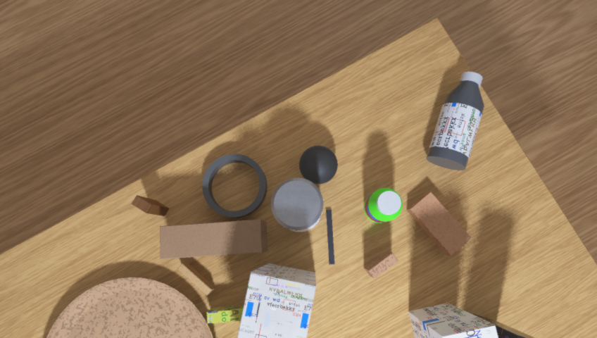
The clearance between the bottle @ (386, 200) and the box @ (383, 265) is 4.2 centimetres.
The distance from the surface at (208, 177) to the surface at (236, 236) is 11.7 centimetres.
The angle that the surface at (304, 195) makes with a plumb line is 90°.
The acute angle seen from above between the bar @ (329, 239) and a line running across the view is 87°.
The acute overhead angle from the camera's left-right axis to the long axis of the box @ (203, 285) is 40°.
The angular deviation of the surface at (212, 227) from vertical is 90°.
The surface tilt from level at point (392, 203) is 0°.
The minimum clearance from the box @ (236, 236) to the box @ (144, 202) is 2.7 centimetres.
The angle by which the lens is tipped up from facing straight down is 9°.
